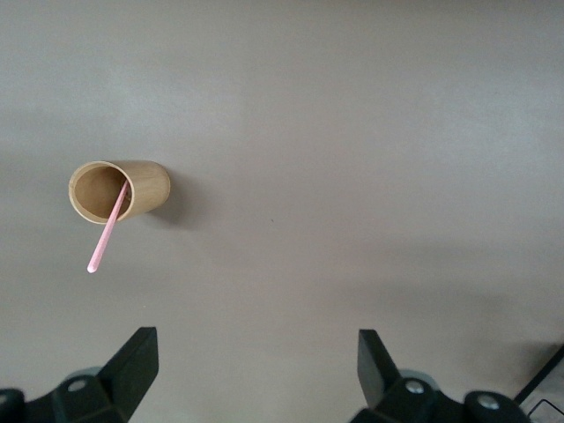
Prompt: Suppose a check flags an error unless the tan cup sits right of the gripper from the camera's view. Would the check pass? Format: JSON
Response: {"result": "no"}

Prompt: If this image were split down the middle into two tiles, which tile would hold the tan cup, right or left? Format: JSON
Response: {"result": "left"}

